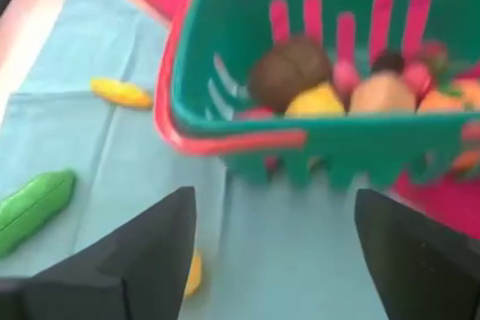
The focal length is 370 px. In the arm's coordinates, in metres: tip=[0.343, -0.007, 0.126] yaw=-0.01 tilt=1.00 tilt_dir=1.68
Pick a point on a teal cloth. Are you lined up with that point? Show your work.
Teal cloth: at (285, 301)
Spot straight below the gripper: (302, 314)
Gap right in the image ≈ -0.009 m
Gap up in the image ≈ 0.008 m
Image right, in the arm's axes = (cos(yaw), sin(yaw)) = (cos(-0.01), sin(-0.01)) = (1.000, -0.010)
Image up, in the arm's axes = (-sin(yaw), cos(yaw)) = (0.010, 1.000)
Move = gap right * image right + gap up * image up = -0.009 * (1.000, -0.010) + 0.008 * (0.010, 1.000) = (-0.009, 0.008) m
New position = tip + move = (0.343, -0.007) + (-0.009, 0.008) = (0.334, 0.001) m
Length of the move = sqrt((-0.009)^2 + 0.008^2) = 0.012 m
Lined up (within 0.02 m)? 0.012 < 0.02, so yes
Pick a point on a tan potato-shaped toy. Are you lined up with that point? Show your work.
Tan potato-shaped toy: at (384, 95)
Spot straight below the gripper: (302, 314)
Gap right in the image ≈ 0.067 m
Gap up in the image ≈ 0.124 m
Image right, in the arm's axes = (cos(yaw), sin(yaw)) = (cos(-0.01), sin(-0.01)) = (1.000, -0.010)
Image up, in the arm's axes = (-sin(yaw), cos(yaw)) = (0.010, 1.000)
Move = gap right * image right + gap up * image up = 0.067 * (1.000, -0.010) + 0.124 * (0.010, 1.000) = (0.068, 0.123) m
New position = tip + move = (0.343, -0.007) + (0.068, 0.123) = (0.411, 0.116) m
Length of the move = sqrt(0.068^2 + 0.123^2) = 0.141 m
Lined up (within 0.02 m)? 0.141 >= 0.02, so no
